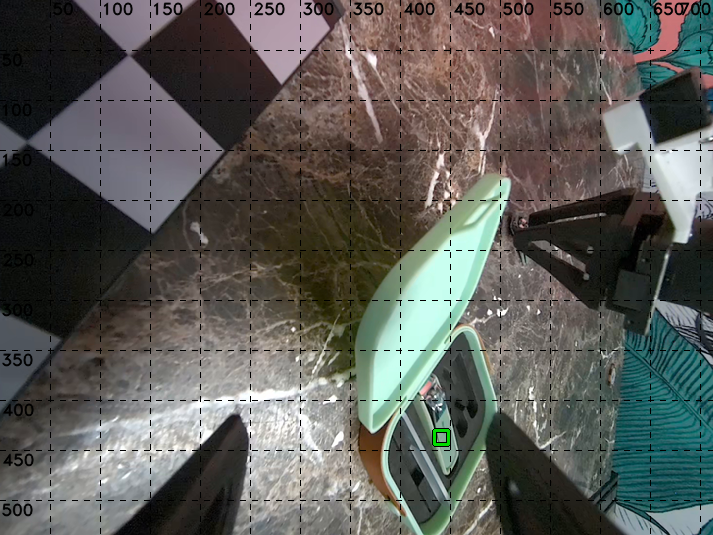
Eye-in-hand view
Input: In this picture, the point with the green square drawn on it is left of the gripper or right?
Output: right
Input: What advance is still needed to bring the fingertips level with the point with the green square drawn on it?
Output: about 75 millimeters
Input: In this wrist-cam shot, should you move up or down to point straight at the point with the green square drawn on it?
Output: down
